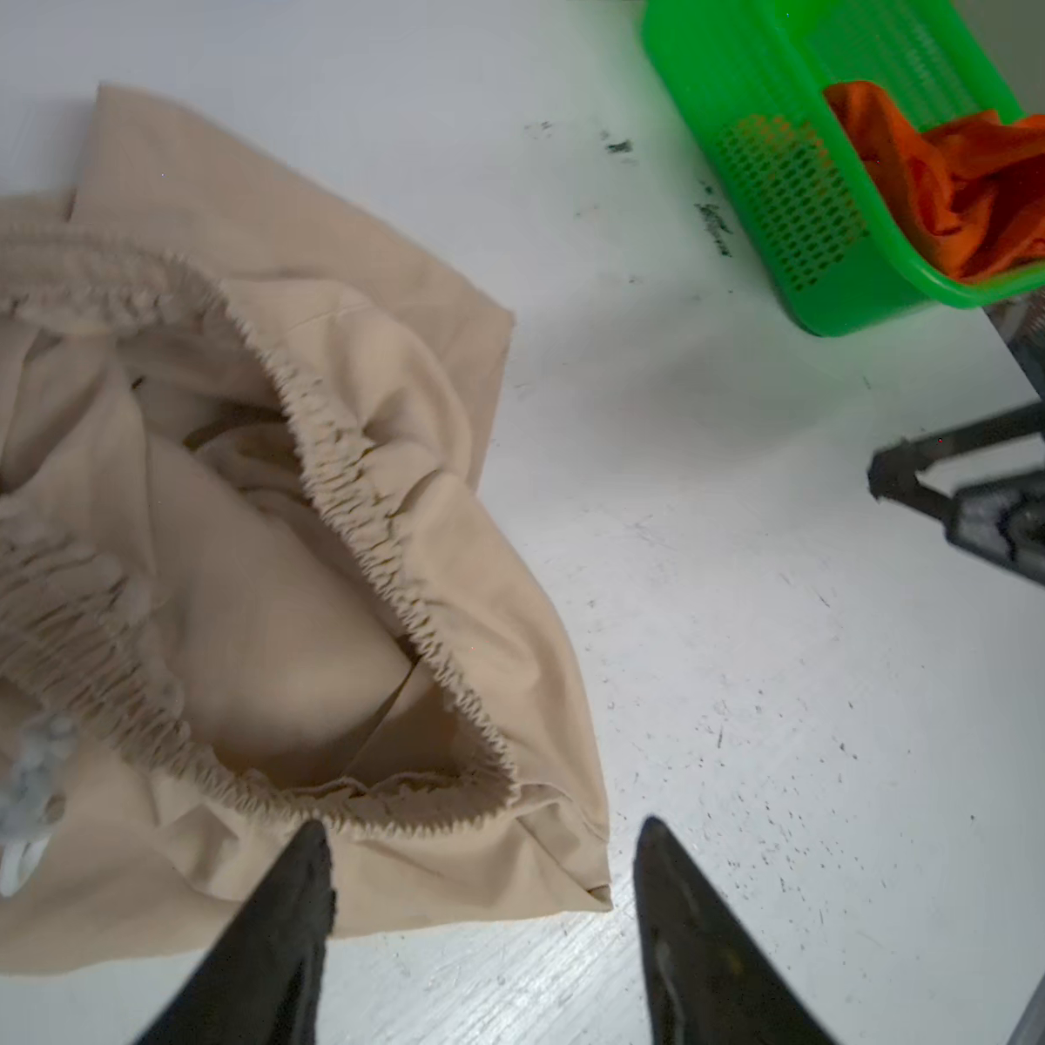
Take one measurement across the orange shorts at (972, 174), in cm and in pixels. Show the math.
Real span ≈ 11.2 cm
Edge pixels: (955, 282), (983, 111)
Apparent span = sqrt((983 - 955)^2 + (282 - 111)^2) = 173 px
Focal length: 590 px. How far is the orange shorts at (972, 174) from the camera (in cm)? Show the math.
Depth = focal length * real span / apparent span = 590 * 11.2 / 173 = 38.2 cm
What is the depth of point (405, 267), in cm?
32.0
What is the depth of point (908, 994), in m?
0.304
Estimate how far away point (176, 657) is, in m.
0.208
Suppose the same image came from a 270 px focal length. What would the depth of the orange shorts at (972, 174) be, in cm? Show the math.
Depth = focal length * real span / apparent span = 270 * 11.2 / 173 = 17.5 cm
